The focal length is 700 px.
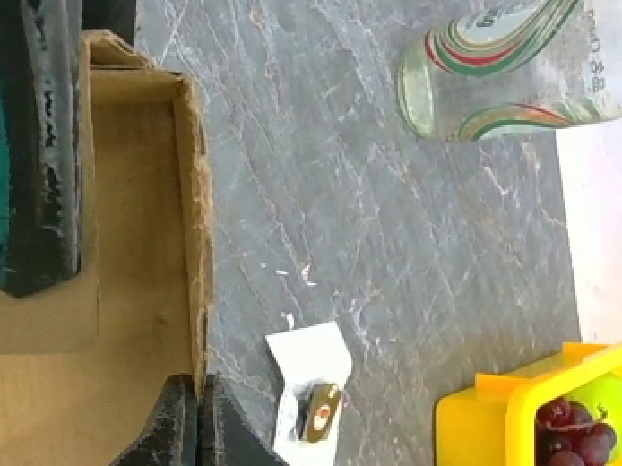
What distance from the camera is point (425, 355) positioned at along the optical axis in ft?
1.39

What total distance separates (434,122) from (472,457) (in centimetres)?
18.9

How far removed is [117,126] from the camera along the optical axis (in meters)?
0.16

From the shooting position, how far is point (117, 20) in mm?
136

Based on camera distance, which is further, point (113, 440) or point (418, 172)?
point (418, 172)

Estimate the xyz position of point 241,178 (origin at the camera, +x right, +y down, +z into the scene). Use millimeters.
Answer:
(-30, -23, 303)

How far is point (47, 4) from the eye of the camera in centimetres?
6.6

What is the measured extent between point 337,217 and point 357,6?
4.32 inches

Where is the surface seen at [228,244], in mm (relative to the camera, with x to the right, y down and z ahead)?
(-35, 5, 295)

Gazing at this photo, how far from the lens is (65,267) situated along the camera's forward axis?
0.322ft

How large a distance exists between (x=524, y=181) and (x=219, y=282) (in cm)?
31.7

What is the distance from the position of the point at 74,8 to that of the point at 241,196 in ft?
0.76

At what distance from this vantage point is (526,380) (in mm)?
410

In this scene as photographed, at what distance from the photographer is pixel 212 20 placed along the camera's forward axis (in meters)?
0.29

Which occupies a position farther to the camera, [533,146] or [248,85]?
[533,146]

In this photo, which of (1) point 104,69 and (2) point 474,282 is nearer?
(1) point 104,69

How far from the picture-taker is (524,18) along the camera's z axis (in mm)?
359
